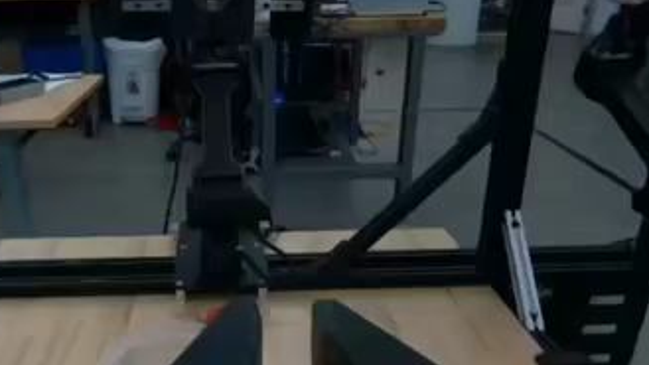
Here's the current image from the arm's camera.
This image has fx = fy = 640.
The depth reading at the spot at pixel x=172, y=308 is 78 cm.
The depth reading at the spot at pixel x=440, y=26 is 246 cm.
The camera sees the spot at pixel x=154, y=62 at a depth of 438 cm.
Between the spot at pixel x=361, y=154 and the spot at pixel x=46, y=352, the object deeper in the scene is the spot at pixel x=361, y=154.
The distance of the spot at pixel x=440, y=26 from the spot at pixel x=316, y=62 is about 117 cm.
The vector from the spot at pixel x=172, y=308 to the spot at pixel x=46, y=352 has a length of 16 cm.
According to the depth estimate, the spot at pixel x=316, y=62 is 353 cm from the camera.
